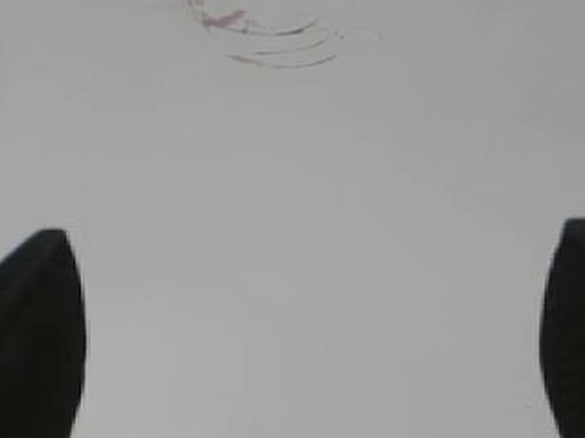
[request] Need depth of pixel x=403, y=140 from the camera.
[reply] 38.6 cm
[request] What's the depth to pixel x=436, y=0?
[reply] 43.1 cm
[request] Range to pixel x=208, y=48?
[reply] 41.3 cm
[request] Please tell me the depth of pixel x=276, y=83 as seen from the camera.
[reply] 40.2 cm
[request] Is the camera closer to pixel x=271, y=381 than to pixel x=365, y=87?
[reply] yep
